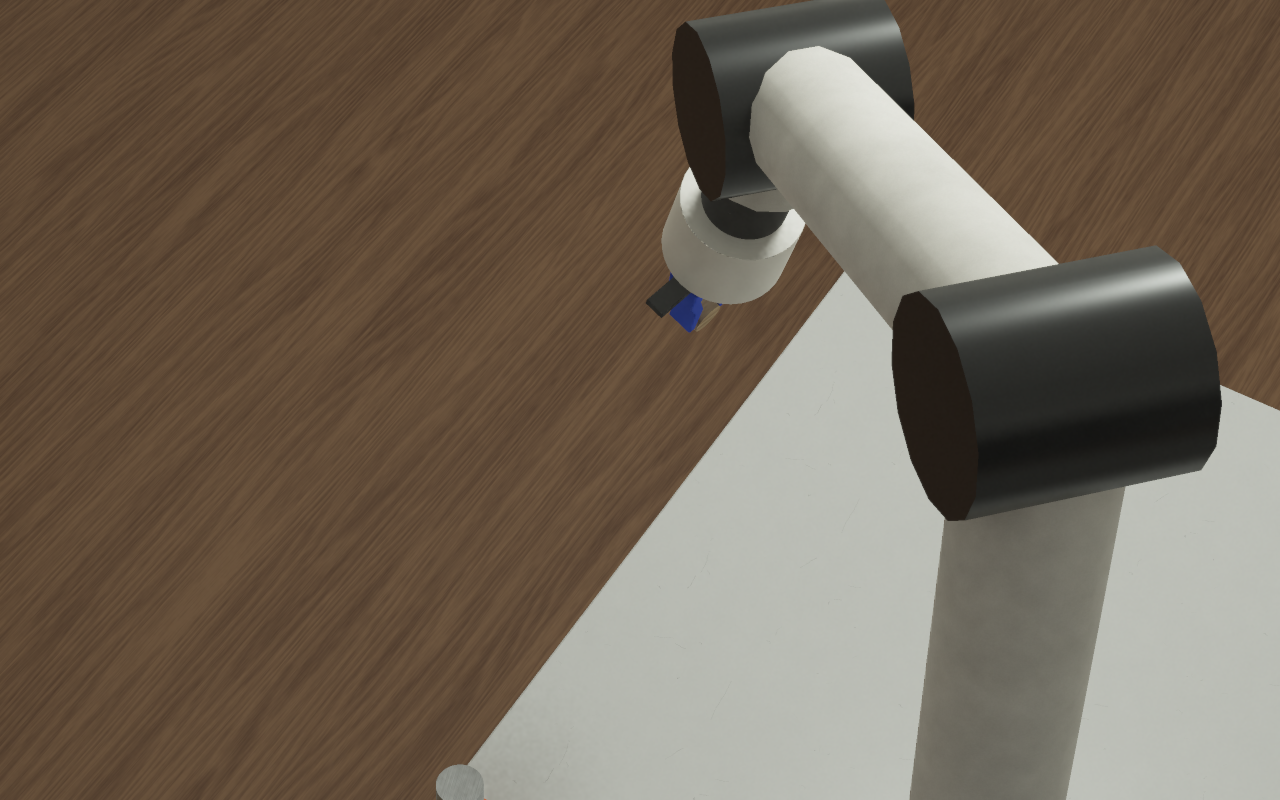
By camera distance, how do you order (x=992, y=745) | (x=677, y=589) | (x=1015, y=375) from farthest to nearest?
(x=677, y=589) > (x=992, y=745) > (x=1015, y=375)

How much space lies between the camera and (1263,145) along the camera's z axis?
11.608 ft

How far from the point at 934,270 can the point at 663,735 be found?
85.8 centimetres

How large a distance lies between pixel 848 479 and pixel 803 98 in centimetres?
78.8

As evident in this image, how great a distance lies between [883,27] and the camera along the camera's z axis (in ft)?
5.13

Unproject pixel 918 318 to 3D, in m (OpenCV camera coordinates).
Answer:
(0.126, -0.037, 1.210)

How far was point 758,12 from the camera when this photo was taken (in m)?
1.58

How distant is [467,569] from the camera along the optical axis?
119.23 inches

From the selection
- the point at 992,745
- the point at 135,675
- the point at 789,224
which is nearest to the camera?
the point at 992,745

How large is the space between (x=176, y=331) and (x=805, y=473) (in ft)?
4.05

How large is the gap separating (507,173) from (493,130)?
0.270ft

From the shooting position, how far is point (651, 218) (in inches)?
134.15

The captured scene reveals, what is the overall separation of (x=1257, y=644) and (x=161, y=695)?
4.164 feet

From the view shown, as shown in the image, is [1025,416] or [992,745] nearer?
[1025,416]

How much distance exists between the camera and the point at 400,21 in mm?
3638

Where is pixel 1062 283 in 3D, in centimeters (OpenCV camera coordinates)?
(18.8, -5.2, 119.6)

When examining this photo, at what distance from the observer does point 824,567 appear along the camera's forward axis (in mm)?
2178

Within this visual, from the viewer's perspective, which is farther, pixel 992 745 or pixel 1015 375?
pixel 992 745

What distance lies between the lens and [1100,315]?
118.3cm

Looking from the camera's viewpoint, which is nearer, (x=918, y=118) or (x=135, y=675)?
(x=135, y=675)

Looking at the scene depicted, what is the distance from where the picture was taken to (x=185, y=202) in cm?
339.6

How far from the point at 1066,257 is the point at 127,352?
1.17m

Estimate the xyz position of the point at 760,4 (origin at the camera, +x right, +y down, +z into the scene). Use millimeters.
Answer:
(166, -544, 3689)
